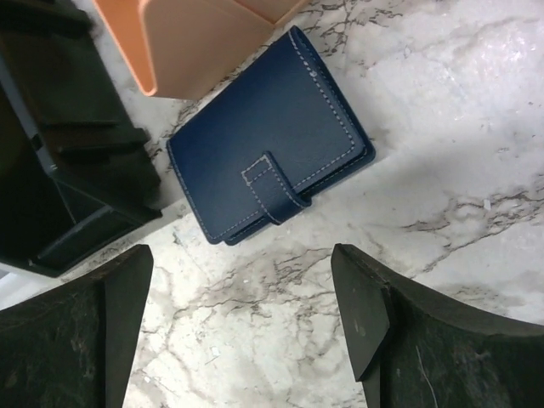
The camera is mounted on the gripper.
What is the distance between the camera and the spot at pixel (x=348, y=81)?
7.4 inches
From this vantage point, how far off is the spot at pixel (x=371, y=208)?
7.6 inches
Need depth of the navy card holder located at (x=270, y=184) from the camera.
7.4 inches
